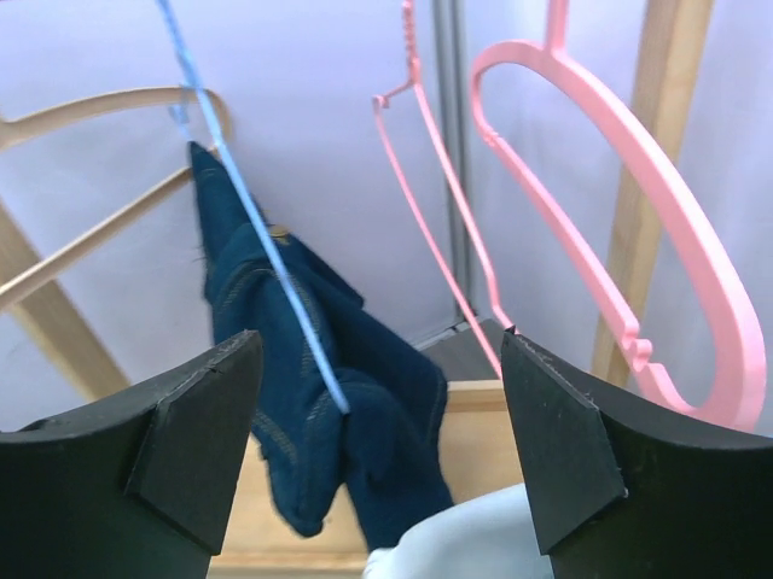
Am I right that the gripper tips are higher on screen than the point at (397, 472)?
Yes.

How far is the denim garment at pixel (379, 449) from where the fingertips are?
14.7 centimeters.

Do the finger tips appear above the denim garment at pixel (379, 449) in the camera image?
Yes.

